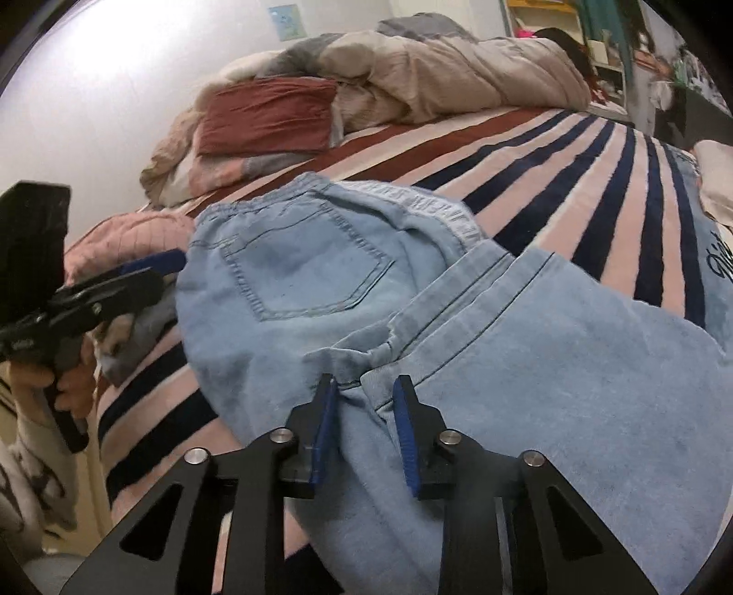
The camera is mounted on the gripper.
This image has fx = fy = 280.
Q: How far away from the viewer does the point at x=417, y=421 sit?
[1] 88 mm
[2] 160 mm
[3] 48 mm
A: [1]
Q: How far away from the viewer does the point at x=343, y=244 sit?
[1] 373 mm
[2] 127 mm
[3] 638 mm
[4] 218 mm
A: [4]
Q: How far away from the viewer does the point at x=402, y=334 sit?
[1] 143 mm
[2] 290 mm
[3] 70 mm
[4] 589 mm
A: [1]
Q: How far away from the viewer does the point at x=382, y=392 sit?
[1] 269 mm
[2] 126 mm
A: [2]
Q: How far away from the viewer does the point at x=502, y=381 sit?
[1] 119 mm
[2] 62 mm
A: [1]
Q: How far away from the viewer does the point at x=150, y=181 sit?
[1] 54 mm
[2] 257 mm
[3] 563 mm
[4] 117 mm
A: [3]
